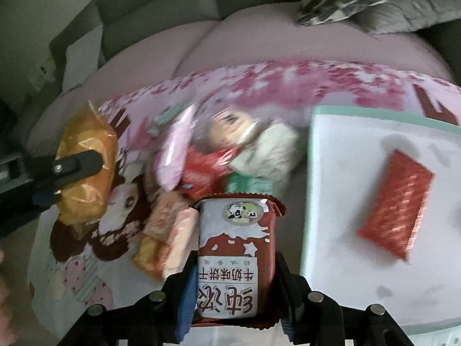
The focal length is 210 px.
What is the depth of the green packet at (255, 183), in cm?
20.1
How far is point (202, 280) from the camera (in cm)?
10.0
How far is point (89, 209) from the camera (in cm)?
12.8
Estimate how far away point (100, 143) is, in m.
0.14
